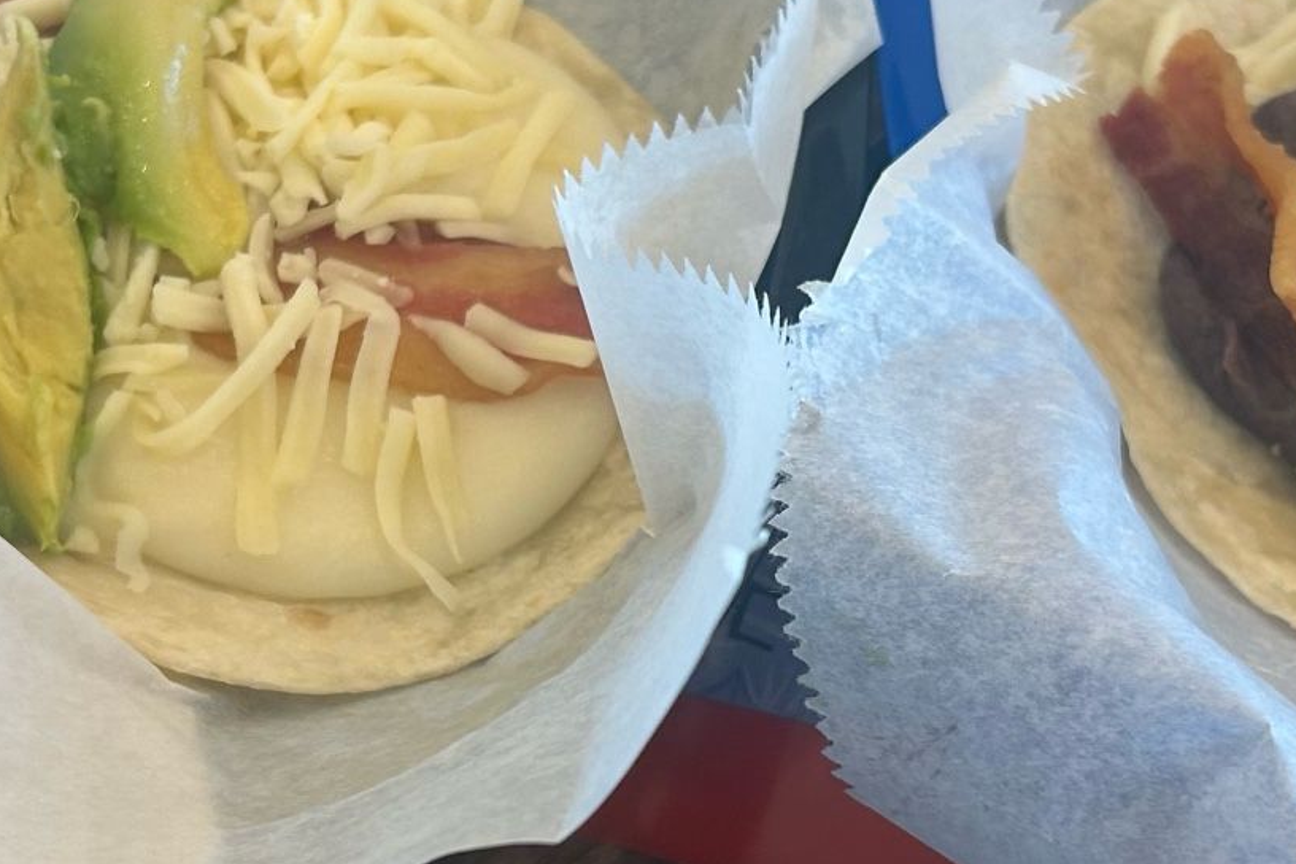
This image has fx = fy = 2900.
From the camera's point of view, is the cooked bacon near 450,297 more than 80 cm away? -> Nope
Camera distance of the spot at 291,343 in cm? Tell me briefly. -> Estimated at 36.3 cm.
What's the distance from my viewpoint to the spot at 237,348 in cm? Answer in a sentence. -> The depth is 36.8 cm.
